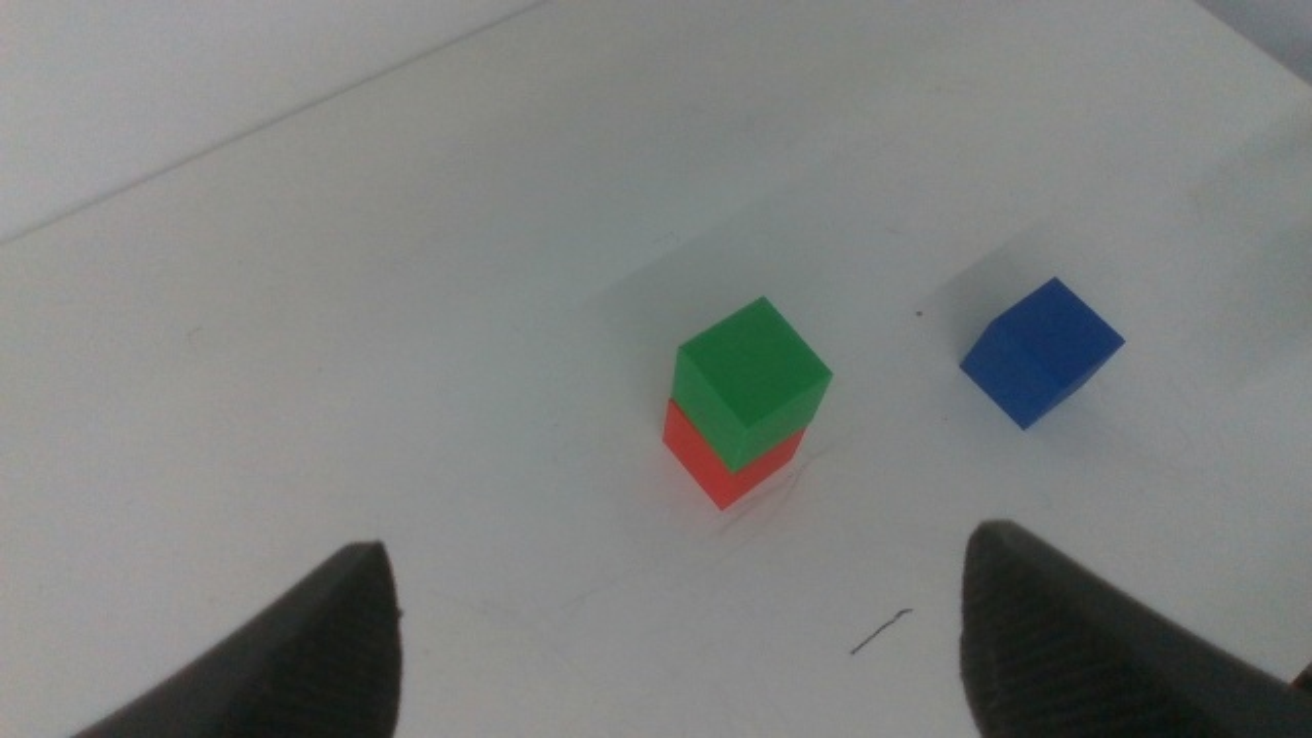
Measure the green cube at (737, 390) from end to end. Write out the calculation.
True size ≈ 6.1 cm
Endpoints: (695, 424), (802, 340)
Size in pixels = √((802 - 695)² + (424 - 340)²) = 136 px
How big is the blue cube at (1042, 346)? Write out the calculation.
True size ≈ 6.9 cm
Endpoints: (992, 397), (1086, 303)
Size in pixels = √((1086 - 992)² + (397 - 303)²) = 133 px
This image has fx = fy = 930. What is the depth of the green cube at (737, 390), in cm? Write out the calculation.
Distance from the camera = focal length · true size / size in pixels = 930 · 6.1 / 136 = 41.7 cm
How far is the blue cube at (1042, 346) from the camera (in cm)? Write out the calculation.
Distance from the camera = focal length · true size / size in pixels = 930 · 6.9 / 133 = 48.2 cm
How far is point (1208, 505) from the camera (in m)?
0.486
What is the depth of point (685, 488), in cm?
49.2
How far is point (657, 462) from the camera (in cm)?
50.2
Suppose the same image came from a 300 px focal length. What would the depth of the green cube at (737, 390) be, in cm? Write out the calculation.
Distance from the camera = focal length · true size / size in pixels = 300 · 6.1 / 136 = 13.5 cm
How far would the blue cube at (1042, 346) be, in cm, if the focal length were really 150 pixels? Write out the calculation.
Distance from the camera = focal length · true size / size in pixels = 150 · 6.9 / 133 = 7.8 cm
